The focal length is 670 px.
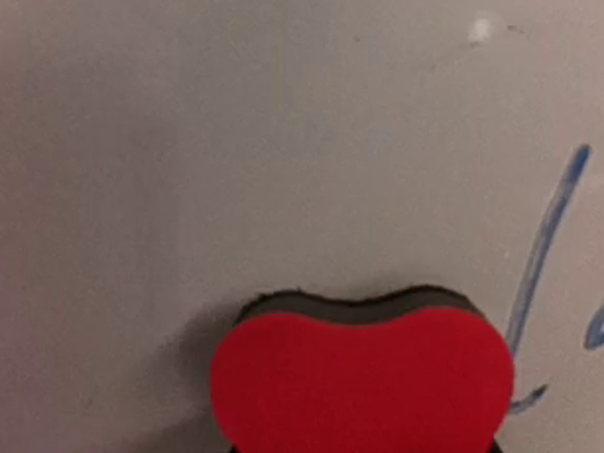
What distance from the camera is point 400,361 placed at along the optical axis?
0.266 feet

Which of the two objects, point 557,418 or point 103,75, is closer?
point 103,75

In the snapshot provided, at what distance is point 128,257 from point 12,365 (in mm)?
31

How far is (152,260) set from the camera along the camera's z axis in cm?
9.5

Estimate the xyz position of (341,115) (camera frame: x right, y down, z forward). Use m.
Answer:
(0.005, -0.014, 0.086)

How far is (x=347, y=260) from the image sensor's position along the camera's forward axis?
0.313 ft

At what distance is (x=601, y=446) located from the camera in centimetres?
11.5

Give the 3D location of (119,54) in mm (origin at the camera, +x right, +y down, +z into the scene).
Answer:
(-24, -21, 82)

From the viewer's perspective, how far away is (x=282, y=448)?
8.5 cm

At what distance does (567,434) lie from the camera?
113 mm

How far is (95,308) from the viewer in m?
0.10

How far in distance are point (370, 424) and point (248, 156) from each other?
3.8cm

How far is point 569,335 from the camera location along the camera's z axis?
0.336 feet

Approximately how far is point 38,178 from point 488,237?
0.06 m

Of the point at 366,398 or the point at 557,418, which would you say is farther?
the point at 557,418
